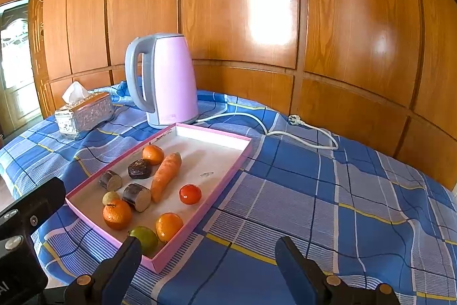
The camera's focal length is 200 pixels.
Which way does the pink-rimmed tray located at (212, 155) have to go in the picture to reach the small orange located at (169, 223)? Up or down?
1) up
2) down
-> 2
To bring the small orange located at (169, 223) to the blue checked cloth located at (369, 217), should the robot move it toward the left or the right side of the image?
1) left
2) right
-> 2
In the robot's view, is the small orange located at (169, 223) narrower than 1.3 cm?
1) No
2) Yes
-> 1
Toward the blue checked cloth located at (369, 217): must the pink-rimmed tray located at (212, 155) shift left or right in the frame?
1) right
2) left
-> 1
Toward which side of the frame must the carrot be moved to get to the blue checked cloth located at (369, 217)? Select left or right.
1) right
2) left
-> 1
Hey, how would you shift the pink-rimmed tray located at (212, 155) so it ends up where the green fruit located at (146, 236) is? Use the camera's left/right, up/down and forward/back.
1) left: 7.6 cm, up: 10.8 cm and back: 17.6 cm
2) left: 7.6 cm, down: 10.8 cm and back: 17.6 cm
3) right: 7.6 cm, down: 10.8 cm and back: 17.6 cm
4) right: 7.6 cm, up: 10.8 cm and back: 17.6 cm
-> 2
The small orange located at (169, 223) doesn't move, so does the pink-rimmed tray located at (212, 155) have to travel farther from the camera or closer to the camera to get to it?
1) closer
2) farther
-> 1
